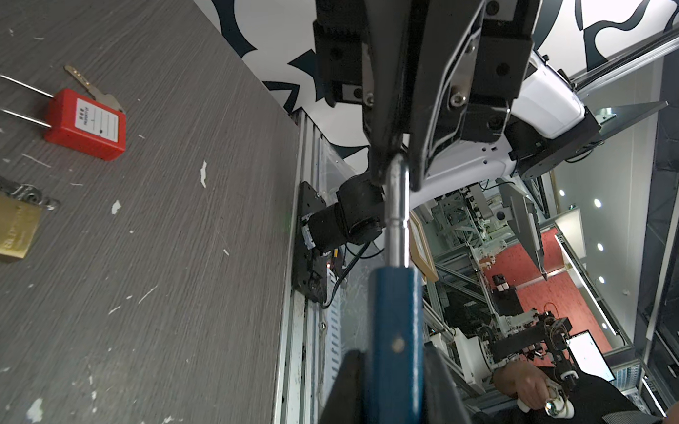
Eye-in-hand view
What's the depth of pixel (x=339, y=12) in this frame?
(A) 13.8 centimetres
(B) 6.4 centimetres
A

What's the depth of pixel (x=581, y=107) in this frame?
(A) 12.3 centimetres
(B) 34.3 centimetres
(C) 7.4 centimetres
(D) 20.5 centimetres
B

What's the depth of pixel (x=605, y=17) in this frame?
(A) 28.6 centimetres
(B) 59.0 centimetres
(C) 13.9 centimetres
B

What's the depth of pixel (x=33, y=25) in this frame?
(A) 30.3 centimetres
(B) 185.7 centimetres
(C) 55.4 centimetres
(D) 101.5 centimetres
A

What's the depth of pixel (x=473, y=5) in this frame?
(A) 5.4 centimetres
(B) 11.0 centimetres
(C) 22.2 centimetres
B

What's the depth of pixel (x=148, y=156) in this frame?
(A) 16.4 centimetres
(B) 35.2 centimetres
B

